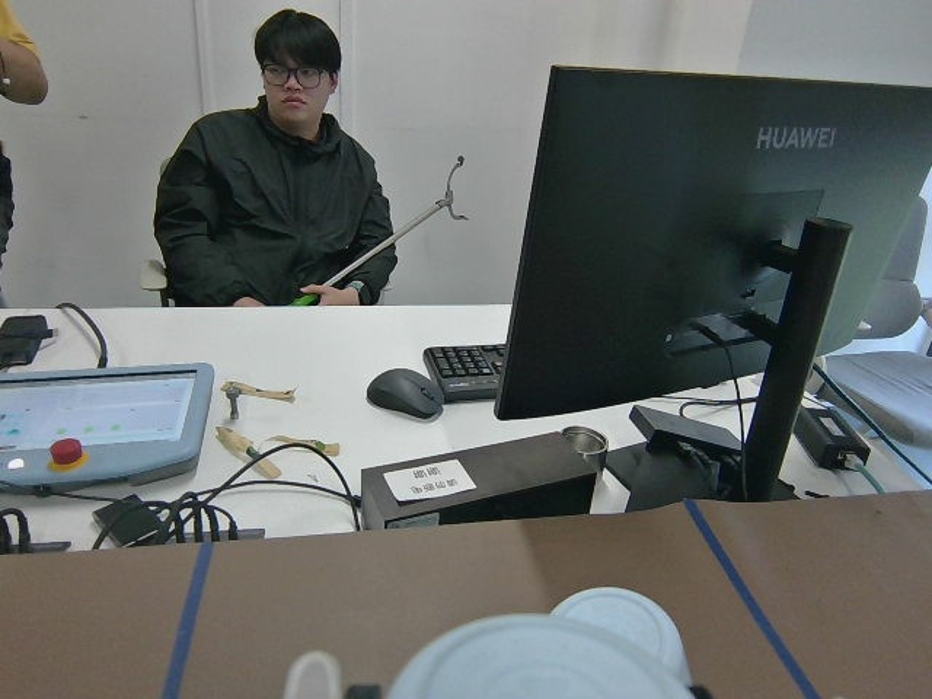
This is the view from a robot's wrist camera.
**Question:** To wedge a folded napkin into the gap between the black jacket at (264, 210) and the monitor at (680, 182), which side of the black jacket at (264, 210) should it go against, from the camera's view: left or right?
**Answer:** Right

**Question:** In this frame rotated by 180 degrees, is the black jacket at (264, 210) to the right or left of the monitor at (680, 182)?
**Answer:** Right

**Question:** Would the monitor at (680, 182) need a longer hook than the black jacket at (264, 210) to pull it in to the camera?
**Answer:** No

